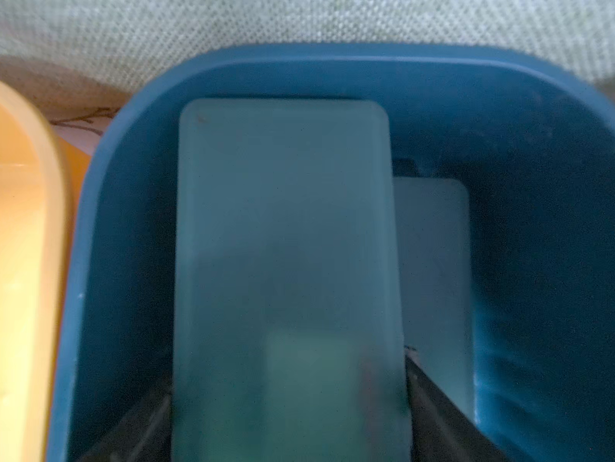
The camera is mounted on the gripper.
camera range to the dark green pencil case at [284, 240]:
2.9 inches.
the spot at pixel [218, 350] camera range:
2.7 inches.
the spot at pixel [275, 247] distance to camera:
2.9 inches.
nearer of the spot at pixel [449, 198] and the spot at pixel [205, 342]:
The spot at pixel [205, 342].
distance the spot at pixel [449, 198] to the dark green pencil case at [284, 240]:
3.8 inches.
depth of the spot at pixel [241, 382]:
2.7 inches.
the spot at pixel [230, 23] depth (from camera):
3.0 inches.
